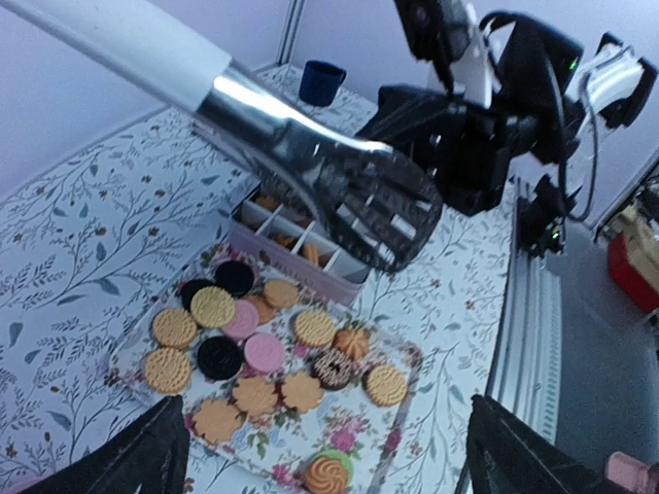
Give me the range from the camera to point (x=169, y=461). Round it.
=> roughly 3in
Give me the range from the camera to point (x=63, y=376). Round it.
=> roughly 11in
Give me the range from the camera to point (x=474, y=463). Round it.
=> roughly 3in
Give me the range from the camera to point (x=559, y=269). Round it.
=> roughly 25in
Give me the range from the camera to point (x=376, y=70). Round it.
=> roughly 34in
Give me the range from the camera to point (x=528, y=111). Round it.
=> roughly 9in
